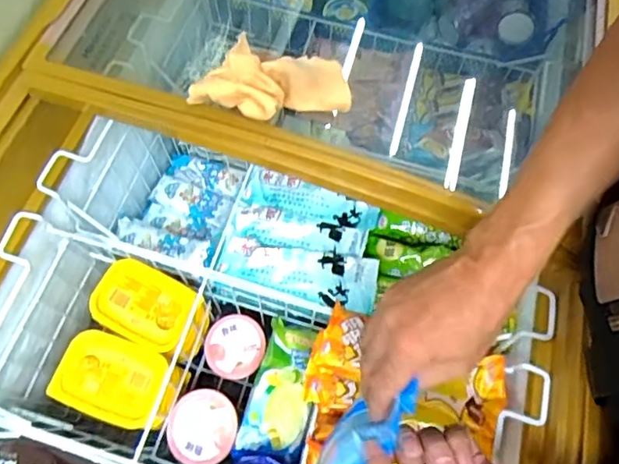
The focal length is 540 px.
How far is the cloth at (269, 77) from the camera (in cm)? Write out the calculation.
Endpoints: (208, 72), (350, 107)
True size ≈ 14.7 cm
Apparent size = sqrt((350 - 208)^2 + (107 - 72)^2) = 146 px
Depth = focal length * true size / apparent size = 540 * 14.7 / 146 = 54.4 cm
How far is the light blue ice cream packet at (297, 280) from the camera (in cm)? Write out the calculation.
Endpoints: (217, 261), (377, 288)
True size ≈ 19.6 cm
Apparent size = sqrt((377 - 217)^2 + (288 - 261)^2) = 162 px
Depth = focal length * true size / apparent size = 540 * 19.6 / 162 = 65.3 cm
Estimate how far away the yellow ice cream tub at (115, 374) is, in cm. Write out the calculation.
Endpoints: (62, 356), (171, 407)
True size ≈ 14.2 cm
Apparent size = sqrt((171 - 62)^2 + (407 - 356)^2) = 120 px
Depth = focal length * true size / apparent size = 540 * 14.2 / 120 = 63.9 cm
